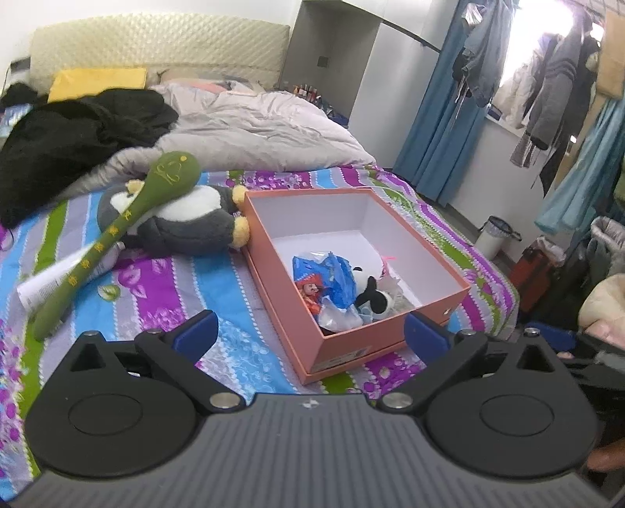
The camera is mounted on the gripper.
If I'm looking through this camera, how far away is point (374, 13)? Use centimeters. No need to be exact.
I'd estimate 143 cm.
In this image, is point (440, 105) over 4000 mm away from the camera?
No.
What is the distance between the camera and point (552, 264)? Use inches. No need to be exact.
49 in, roughly.
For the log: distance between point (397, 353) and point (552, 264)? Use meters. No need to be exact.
Close to 1.48 m.
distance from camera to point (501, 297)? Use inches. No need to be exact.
It's 27 in away.
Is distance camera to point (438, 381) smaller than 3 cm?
No.
